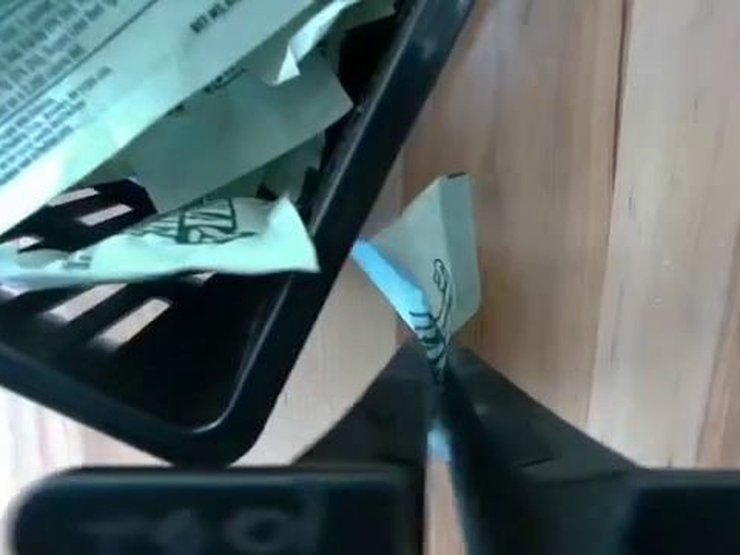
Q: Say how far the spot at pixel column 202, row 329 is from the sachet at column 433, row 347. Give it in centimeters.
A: Approximately 4.2cm
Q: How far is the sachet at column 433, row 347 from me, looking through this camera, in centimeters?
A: Approximately 9.5cm
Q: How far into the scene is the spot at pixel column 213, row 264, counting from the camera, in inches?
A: Approximately 2.5in
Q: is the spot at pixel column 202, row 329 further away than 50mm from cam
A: Yes
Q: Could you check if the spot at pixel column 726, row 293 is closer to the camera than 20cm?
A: Yes
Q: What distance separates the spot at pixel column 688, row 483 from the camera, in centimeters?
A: Approximately 3.4cm
